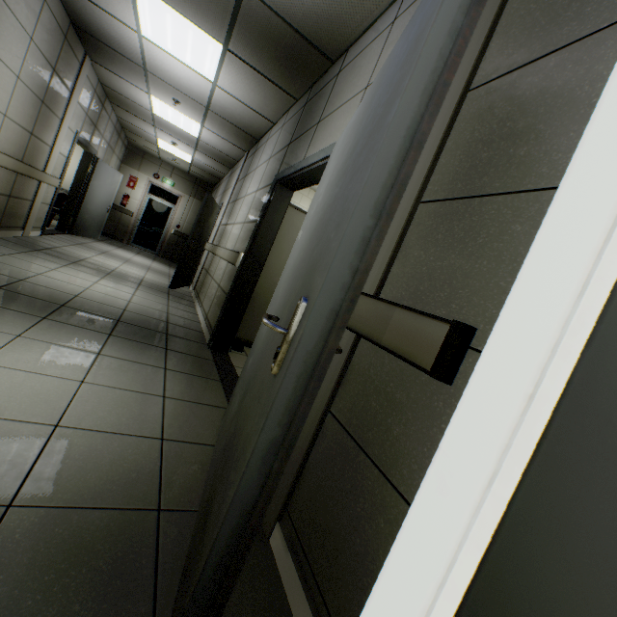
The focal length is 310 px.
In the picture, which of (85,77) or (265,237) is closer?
(265,237)

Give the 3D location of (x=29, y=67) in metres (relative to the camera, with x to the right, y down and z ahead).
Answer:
(-3.54, -3.06, 3.91)

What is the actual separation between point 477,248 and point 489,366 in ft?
1.29

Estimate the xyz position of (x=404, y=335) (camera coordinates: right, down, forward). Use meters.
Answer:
(0.33, 0.10, 1.07)

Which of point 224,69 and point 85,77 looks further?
point 85,77

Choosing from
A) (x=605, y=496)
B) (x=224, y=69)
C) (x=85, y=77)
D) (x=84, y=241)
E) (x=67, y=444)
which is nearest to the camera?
(x=605, y=496)

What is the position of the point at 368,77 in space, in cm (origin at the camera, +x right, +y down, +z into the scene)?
(44, -168, 224)

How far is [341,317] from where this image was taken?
697 mm

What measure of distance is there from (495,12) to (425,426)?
5.37 ft

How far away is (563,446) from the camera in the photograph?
641 millimetres

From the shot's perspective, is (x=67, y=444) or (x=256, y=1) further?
(x=256, y=1)

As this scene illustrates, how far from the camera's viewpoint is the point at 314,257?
3.22ft

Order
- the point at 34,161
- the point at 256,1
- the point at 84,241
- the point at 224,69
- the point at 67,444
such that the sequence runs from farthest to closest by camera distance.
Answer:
the point at 84,241, the point at 34,161, the point at 224,69, the point at 256,1, the point at 67,444

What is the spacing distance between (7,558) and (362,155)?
1606mm

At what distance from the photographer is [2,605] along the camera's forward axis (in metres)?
0.83

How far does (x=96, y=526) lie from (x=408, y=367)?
1277mm

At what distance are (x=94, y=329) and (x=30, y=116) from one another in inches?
149

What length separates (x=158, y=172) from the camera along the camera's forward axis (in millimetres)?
11180

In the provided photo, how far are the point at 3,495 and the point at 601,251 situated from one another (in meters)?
1.98

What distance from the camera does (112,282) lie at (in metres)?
4.81

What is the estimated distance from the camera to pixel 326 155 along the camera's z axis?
2379 mm

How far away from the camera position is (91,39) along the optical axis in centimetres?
464

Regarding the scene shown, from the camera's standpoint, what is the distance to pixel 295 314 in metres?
0.82
